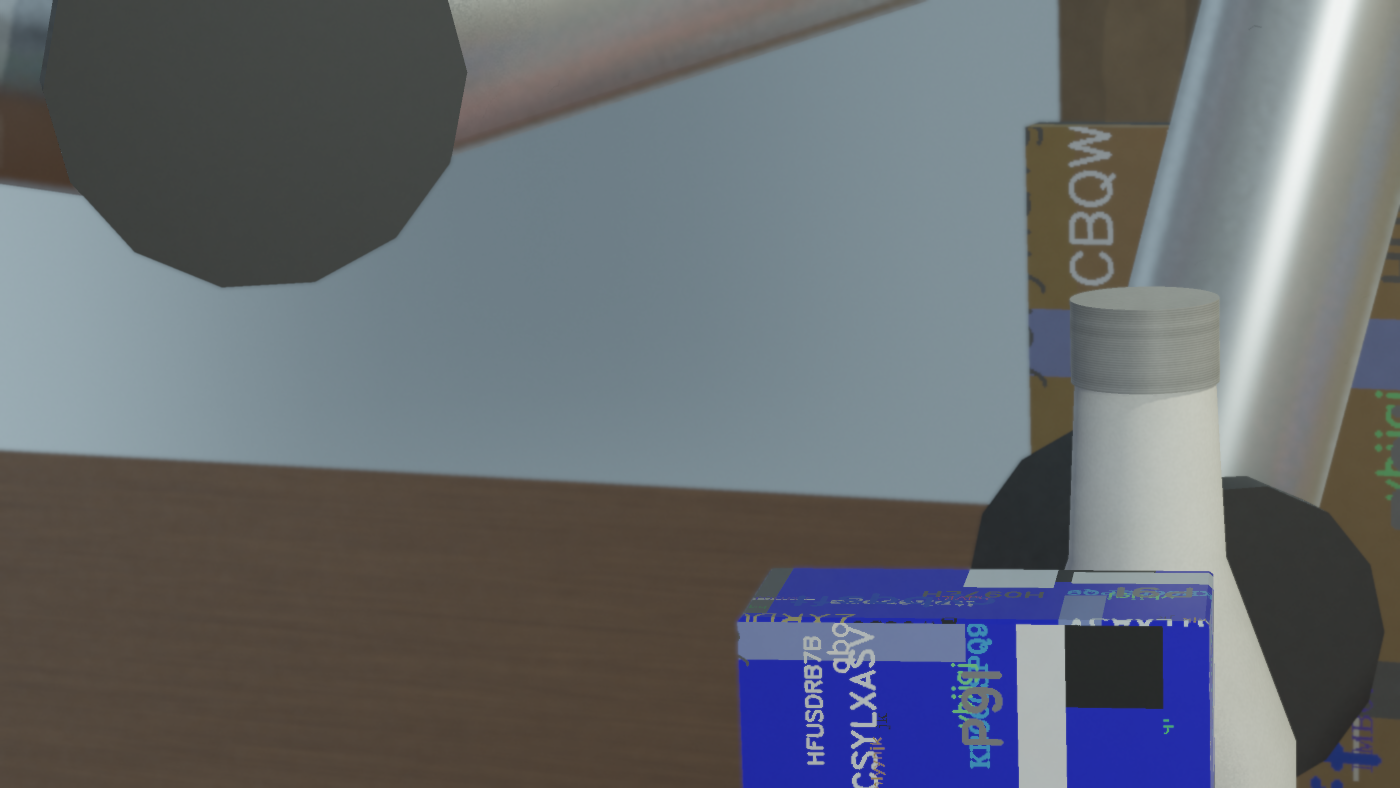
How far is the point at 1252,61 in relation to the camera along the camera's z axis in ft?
2.659

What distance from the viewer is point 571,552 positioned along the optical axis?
209.69 inches

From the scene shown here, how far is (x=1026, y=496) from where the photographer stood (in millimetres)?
866

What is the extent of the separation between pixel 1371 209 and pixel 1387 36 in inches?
1.74

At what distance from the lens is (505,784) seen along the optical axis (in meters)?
4.081

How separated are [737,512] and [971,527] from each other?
430 mm

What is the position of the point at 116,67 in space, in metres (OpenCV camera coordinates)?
(-0.113, -0.063, 0.623)

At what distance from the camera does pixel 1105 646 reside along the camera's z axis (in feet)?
1.916

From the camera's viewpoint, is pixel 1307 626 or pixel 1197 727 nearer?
pixel 1197 727

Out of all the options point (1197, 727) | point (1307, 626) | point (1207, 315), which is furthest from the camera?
point (1307, 626)

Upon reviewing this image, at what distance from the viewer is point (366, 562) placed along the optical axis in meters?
5.309

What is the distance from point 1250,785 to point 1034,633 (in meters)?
0.082

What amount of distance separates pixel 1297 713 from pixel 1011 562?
0.087 meters

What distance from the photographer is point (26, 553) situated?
5464 millimetres

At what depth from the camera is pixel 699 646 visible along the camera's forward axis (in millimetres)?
4709

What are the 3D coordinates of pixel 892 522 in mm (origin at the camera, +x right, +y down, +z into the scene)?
(328, 219, 5459)

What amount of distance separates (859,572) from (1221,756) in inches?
3.26

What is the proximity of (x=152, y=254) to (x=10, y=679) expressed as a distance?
13.639 feet

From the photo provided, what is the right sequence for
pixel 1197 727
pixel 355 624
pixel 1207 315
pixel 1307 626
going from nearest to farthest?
pixel 1197 727
pixel 1207 315
pixel 1307 626
pixel 355 624

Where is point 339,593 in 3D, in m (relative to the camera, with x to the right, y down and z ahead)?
(-0.574, 0.318, 5.106)

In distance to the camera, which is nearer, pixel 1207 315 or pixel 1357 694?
pixel 1207 315

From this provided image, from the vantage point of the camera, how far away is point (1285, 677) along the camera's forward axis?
815 mm
